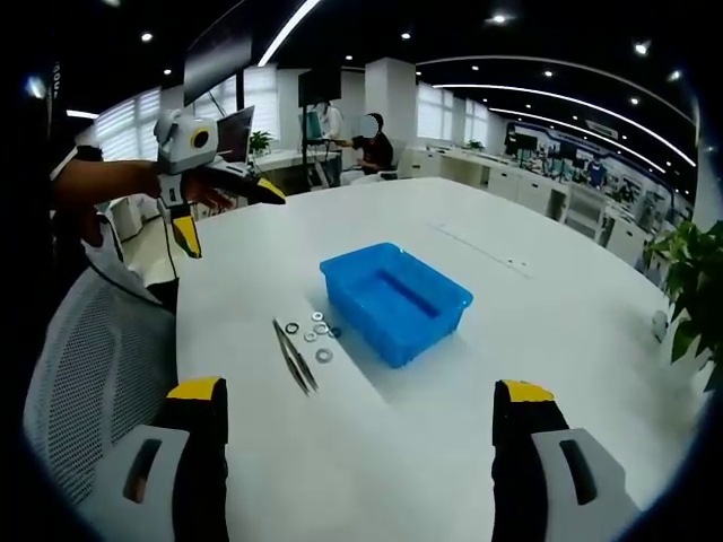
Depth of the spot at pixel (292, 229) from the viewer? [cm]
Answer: The camera is 53.8 centimeters from the spot at pixel (292, 229).
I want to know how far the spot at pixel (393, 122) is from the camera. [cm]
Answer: Maybe 377.0 centimeters.
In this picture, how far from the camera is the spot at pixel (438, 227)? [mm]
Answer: 564 millimeters.
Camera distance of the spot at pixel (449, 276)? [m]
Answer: The spot at pixel (449, 276) sits about 0.389 meters away.
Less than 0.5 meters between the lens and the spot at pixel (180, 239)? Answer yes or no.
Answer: Yes
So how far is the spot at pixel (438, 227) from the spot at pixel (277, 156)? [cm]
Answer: Estimated: 247.9 centimeters.
